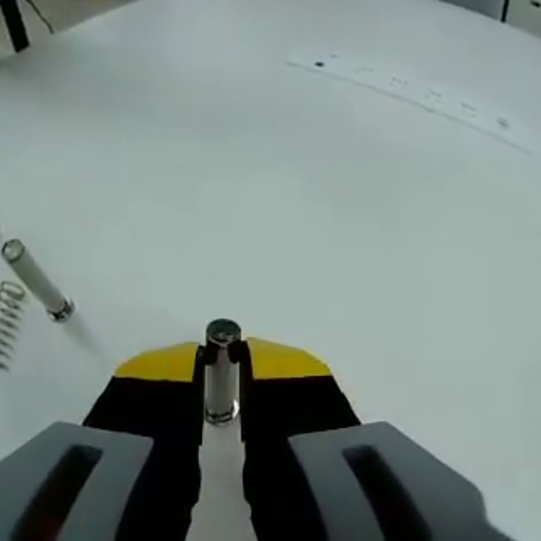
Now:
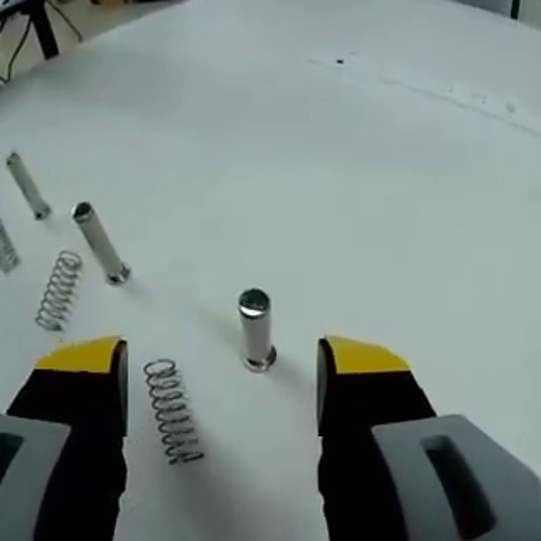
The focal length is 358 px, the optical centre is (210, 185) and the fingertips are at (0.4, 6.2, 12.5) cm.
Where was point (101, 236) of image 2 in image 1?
[37, 273]
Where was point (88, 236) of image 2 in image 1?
[21, 274]
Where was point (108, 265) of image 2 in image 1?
[48, 301]
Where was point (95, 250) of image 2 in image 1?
[31, 287]
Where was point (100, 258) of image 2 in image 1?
[38, 294]
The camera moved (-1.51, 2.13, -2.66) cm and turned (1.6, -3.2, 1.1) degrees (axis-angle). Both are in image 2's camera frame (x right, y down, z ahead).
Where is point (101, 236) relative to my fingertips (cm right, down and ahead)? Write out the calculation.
Same point in image 1: (37, 273)
Lens distortion: too large to triangulate
Depth ≈ 18.5 cm
Right of the camera ≈ -5.9 cm
Down from the camera ≈ 2.8 cm
Offset = (right, down, depth) − fingertips = (-5.9, 2.8, 18.5) − (0.4, 6.2, 12.5) = (-6.3, -3.4, 6.0) cm
Between the fingers? no
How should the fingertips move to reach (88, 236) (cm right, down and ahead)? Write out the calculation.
Same point in image 1: (21, 274)
Lens distortion: too large to triangulate
Depth ≈ 18.2 cm
Right of the camera ≈ -6.5 cm
Down from the camera ≈ 2.7 cm
Offset = (right, down, depth) − fingertips = (-6.5, 2.7, 18.2) − (0.4, 6.2, 12.5) = (-6.9, -3.5, 5.7) cm
Between the fingers? no
